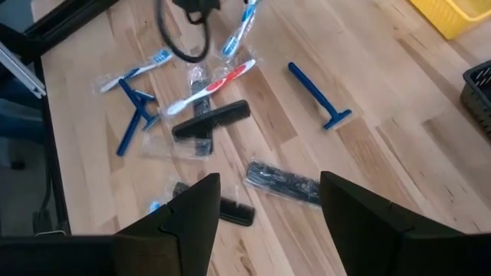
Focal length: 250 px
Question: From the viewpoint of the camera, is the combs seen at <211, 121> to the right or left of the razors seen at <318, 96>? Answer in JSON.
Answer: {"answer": "left"}

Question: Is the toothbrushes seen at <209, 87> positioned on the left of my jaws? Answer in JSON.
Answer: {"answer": true}

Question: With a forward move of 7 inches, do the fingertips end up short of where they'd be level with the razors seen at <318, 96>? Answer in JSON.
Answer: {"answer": true}

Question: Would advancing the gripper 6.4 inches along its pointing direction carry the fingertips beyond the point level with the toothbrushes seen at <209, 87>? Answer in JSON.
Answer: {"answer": false}

